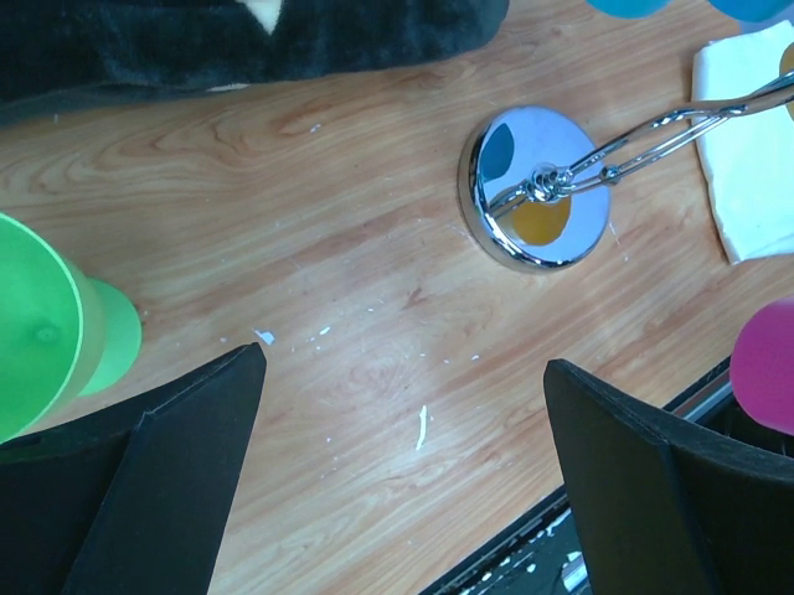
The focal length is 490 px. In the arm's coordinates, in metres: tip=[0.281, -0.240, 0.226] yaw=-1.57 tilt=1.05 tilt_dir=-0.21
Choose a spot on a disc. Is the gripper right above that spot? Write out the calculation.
Disc: pixel (541, 236)
Going straight down, the gripper lands at: (301, 364)
Gap right in the picture ~ 0.188 m
Gap up in the picture ~ 0.112 m
Picture right, in the arm's axes = (cos(yaw), sin(yaw)) = (cos(-1.57), sin(-1.57)) = (0.001, -1.000)
Picture up, in the arm's axes = (-sin(yaw), cos(yaw)) = (1.000, 0.001)
Move = gap right * picture right + gap up * picture up = 0.188 * (0.001, -1.000) + 0.112 * (1.000, 0.001) = (0.112, -0.188) m
Target = tip + move = (0.281, -0.240) + (0.112, -0.188) = (0.393, -0.428) m
Distance to move = sqrt(0.112**2 + (-0.188)**2) = 0.219 m
Lined up (within 0.02 m)? 0.219 >= 0.02, so no
